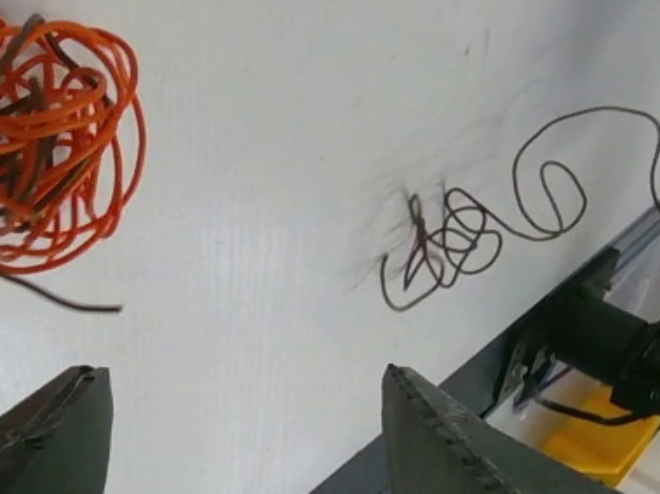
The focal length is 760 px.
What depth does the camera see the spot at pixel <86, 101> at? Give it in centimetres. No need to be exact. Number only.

15

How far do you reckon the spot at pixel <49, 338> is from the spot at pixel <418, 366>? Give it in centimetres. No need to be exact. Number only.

28

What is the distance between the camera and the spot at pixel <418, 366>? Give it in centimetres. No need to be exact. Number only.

46

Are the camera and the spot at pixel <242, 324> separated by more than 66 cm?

no

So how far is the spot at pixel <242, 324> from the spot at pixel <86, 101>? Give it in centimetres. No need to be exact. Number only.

16

